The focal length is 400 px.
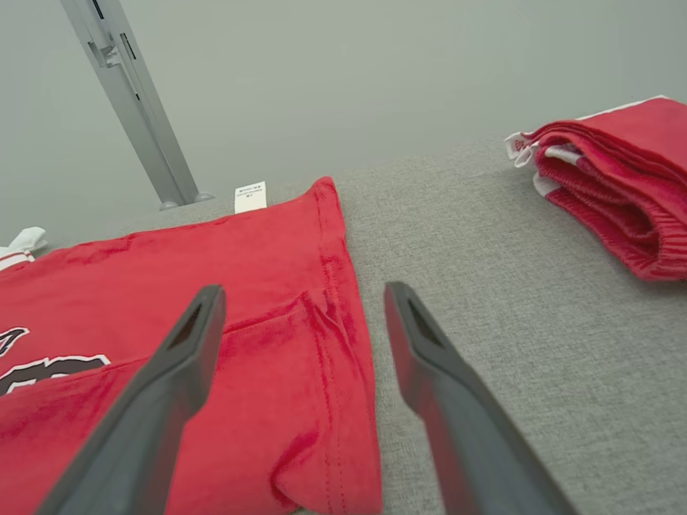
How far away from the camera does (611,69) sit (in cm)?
66.2

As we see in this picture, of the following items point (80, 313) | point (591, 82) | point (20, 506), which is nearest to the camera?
point (20, 506)

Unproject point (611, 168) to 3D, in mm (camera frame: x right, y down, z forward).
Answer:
(132, -44, 216)

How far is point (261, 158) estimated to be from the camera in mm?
665

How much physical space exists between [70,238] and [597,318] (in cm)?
42.4

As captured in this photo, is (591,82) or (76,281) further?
(591,82)

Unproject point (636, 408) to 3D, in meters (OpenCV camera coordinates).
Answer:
(0.111, 0.058, 0.164)

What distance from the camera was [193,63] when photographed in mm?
568

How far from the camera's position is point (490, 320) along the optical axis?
204 millimetres

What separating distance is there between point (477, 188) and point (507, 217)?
1.70 inches

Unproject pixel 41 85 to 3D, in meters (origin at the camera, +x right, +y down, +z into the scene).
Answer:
(-0.455, -0.263, 0.549)

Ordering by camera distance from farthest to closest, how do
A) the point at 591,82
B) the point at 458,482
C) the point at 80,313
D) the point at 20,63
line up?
the point at 591,82 > the point at 20,63 > the point at 80,313 > the point at 458,482

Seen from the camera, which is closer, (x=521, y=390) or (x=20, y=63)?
(x=521, y=390)

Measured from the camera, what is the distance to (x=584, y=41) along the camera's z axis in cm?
63.3

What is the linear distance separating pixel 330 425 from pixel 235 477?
0.041 m

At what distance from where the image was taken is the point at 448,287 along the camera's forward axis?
225 mm

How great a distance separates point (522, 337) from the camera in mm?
194

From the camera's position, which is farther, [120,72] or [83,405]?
[120,72]

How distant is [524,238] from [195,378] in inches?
8.63

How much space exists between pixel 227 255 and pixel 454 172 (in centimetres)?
19.1

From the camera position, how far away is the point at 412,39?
0.595m

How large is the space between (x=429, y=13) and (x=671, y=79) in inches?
16.27

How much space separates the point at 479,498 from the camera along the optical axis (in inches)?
2.43
